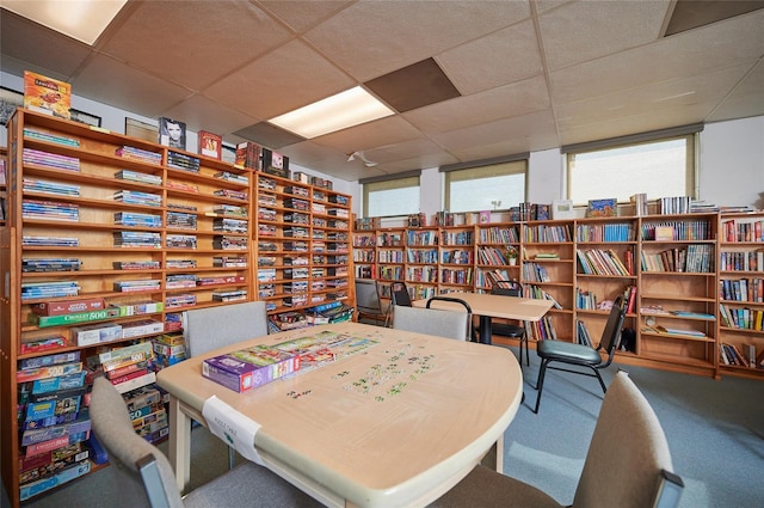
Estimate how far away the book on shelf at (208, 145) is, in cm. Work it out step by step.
Opposite edges: (210, 132), (210, 158)
Physical size ≈ 22.5 cm
Size in pixels = 158 - 132 = 26 px
Focal length ≈ 300 px
Depth = focal length × physical size / size in pixels = 300 × 22.5 / 26 = 259.6 cm
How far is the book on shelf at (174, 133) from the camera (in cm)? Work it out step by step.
Opposite edges: (172, 119), (172, 147)
Physical size ≈ 22.2 cm
Size in pixels = 147 - 119 = 28 px
Depth = focal length × physical size / size in pixels = 300 × 22.2 / 28 = 237.9 cm
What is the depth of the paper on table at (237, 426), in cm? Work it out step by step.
Opposite edges: (202, 415), (264, 463)
Physical size ≈ 21.5 cm
Size in pixels = √((264 - 202)² + (463 - 415)²) = 78 px
Depth = focal length × physical size / size in pixels = 300 × 21.5 / 78 = 82.7 cm
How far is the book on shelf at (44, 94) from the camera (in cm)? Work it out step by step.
Opposite edges: (23, 88), (71, 101)
Physical size ≈ 28.5 cm
Size in pixels = √((71 - 23)² + (101 - 88)²) = 50 px
Depth = focal length × physical size / size in pixels = 300 × 28.5 / 50 = 171.0 cm
